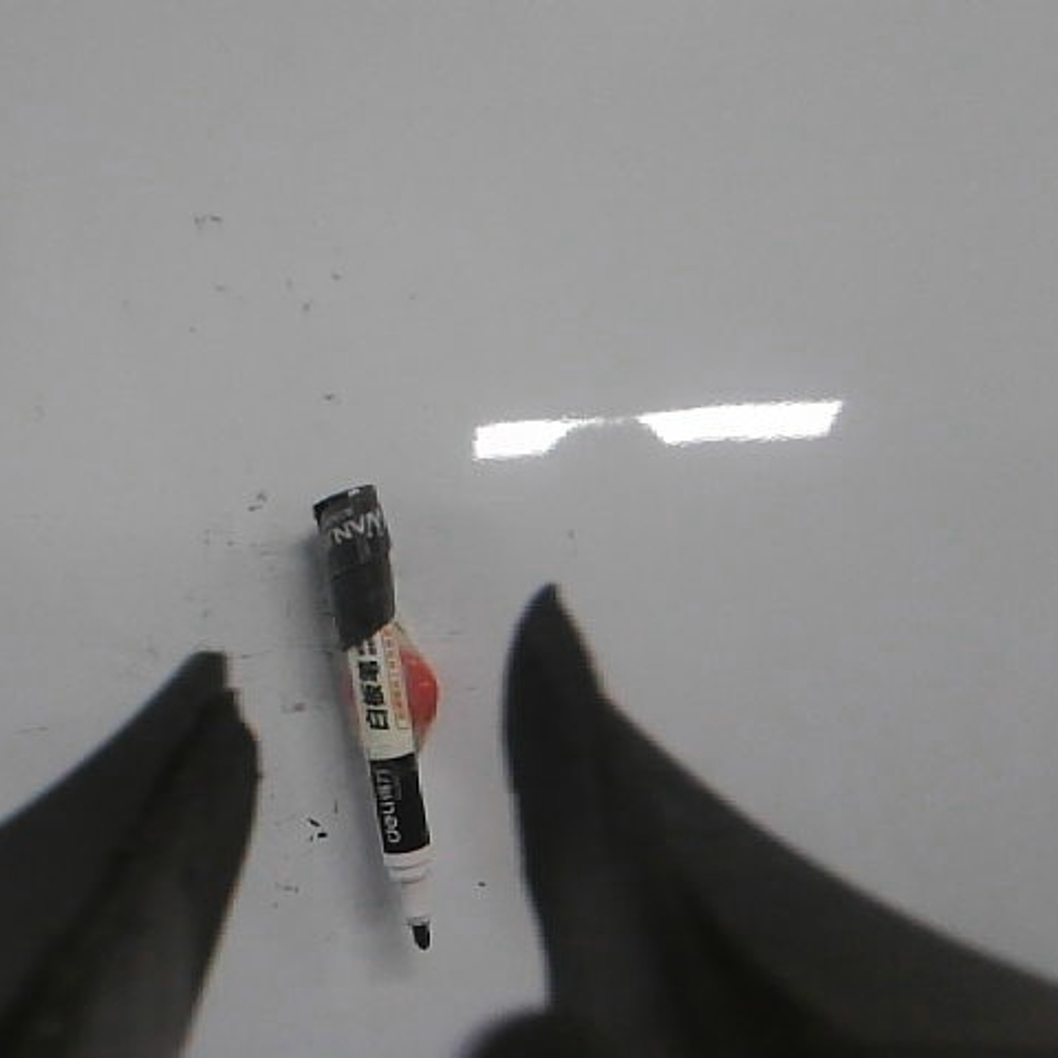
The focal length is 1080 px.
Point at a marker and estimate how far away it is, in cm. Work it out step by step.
Location: (391, 677)
Endpoints: (353, 487), (429, 870)
Size in the image = sqrt((429 - 353)^2 + (870 - 487)^2) = 390 px
Actual size: about 11.7 cm
Distance from the camera = focal length * actual size / size in the image = 1080 * 11.7 / 390 = 32.4 cm
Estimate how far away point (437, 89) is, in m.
0.351
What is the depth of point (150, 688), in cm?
35.1
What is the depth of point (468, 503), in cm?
34.9
